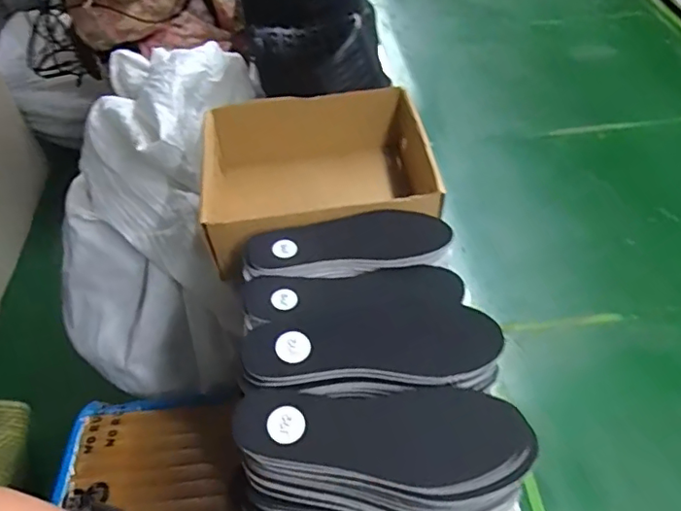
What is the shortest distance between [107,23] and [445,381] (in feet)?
3.299

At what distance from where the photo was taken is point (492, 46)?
3.353 feet

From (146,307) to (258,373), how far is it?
1.535ft

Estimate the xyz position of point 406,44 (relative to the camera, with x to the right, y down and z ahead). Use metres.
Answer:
(0.126, -0.404, 1.055)

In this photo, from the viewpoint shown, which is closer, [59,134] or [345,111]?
[345,111]

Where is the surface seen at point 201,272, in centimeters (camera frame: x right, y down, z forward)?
(-20.2, 2.4, 81.2)

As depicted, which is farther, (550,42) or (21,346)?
(21,346)

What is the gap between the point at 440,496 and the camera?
0.402m

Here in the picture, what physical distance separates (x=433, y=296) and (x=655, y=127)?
539mm

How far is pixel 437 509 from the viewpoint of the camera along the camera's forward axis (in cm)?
40.5

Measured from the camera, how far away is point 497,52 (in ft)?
3.281

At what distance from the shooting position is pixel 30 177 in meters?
1.818

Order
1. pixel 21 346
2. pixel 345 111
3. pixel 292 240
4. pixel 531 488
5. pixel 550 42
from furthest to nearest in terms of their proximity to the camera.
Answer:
pixel 21 346 > pixel 550 42 > pixel 345 111 > pixel 292 240 > pixel 531 488

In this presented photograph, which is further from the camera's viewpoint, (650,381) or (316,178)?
(316,178)

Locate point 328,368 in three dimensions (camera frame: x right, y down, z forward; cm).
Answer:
(-1.0, 9.2, 46.0)

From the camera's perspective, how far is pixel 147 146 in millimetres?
742

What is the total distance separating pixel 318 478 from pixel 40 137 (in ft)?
5.534

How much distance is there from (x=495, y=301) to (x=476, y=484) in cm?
27.9

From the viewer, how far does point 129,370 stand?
2.813 feet

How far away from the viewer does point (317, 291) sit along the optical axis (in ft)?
1.771

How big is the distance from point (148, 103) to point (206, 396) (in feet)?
1.411

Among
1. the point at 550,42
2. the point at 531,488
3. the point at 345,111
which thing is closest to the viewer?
the point at 531,488

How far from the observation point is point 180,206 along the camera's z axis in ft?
2.713
